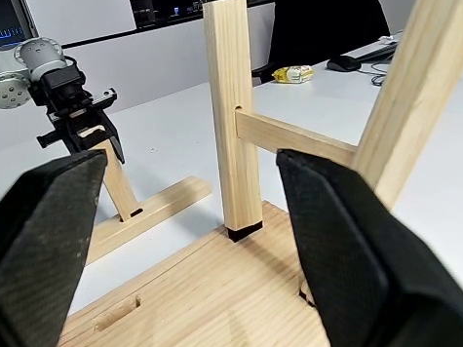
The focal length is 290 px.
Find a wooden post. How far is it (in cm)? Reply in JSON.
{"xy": [225, 15], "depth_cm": 24.8}
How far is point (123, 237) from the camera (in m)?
0.341
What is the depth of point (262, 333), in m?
0.199
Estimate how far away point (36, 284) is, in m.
0.063
